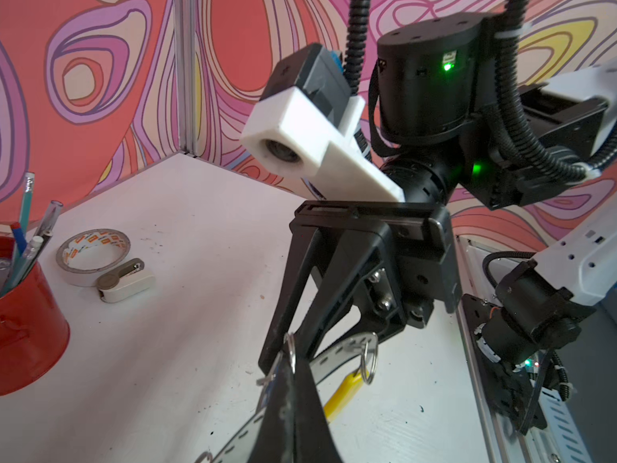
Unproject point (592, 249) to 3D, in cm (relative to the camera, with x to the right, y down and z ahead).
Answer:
(31.8, 1.8, 32.1)

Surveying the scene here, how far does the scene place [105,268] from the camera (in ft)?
1.168

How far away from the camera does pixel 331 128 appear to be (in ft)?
0.385

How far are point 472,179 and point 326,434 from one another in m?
0.206

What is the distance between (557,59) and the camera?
489mm

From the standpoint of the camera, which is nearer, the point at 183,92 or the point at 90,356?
the point at 90,356

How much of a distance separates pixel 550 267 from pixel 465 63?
0.316 meters

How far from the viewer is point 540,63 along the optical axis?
498 mm

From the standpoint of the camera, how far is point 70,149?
460mm

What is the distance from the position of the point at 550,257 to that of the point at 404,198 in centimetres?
30.8

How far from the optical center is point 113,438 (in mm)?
251

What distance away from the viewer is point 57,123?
42.7 cm

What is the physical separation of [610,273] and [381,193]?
1.130ft

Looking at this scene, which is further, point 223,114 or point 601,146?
point 223,114

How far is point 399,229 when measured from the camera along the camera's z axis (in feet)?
0.479

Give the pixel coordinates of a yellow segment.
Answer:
(342, 393)

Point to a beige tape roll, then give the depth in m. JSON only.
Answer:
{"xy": [94, 248], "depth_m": 0.405}

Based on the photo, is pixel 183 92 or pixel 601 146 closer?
pixel 601 146

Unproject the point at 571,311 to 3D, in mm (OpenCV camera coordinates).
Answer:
(316, 90, 345)
